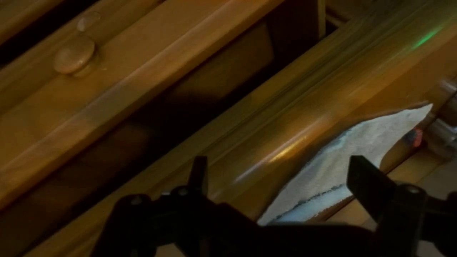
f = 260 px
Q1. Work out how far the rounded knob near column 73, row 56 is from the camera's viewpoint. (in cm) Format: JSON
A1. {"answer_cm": 24.2}

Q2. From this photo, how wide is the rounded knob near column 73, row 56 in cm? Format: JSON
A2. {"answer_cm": 4.2}

